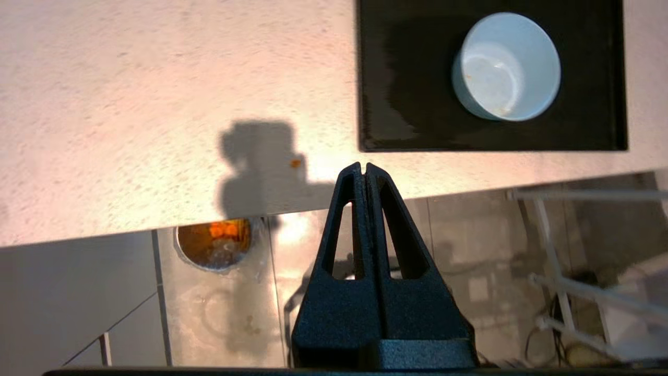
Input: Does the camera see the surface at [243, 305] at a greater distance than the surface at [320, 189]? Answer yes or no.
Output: yes
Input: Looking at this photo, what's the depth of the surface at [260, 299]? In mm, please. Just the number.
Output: 1206
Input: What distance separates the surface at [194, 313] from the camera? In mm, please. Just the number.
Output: 1172
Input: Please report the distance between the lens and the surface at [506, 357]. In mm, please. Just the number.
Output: 1338
